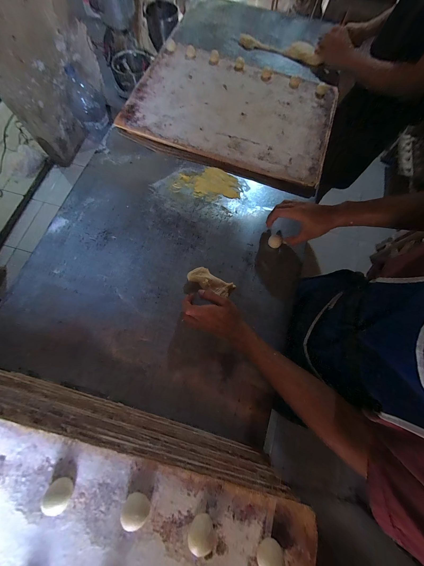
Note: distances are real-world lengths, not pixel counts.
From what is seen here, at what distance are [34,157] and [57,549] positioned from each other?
2.313m

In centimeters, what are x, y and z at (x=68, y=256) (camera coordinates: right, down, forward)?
(-34.4, -6.4, 48.6)

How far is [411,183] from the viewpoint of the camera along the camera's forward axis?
59.57 inches

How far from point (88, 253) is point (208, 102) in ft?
1.935

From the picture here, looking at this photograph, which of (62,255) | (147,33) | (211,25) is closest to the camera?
(62,255)

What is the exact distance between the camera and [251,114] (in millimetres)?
629

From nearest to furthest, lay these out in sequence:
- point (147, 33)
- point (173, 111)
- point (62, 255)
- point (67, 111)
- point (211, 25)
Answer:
1. point (62, 255)
2. point (173, 111)
3. point (211, 25)
4. point (67, 111)
5. point (147, 33)

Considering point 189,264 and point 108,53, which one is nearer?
point 189,264

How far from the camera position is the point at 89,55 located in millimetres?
1565

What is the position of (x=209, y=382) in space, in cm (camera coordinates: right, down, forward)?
(-0.5, 20.9, 42.7)

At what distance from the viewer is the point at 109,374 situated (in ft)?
1.346

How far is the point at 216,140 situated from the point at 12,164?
79.03 inches

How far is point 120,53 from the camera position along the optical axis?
1.579 meters

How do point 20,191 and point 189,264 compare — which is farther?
point 20,191

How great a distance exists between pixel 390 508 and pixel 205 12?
4.767 feet

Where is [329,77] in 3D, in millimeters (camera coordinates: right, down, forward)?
(423, -738, 732)

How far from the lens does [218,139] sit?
59.2cm

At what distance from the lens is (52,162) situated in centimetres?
172.4

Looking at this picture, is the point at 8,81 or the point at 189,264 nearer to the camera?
the point at 189,264

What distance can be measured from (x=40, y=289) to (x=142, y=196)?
0.329 m

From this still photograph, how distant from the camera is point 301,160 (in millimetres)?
588

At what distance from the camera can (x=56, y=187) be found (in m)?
1.694

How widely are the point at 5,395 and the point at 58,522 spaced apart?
0.202 metres
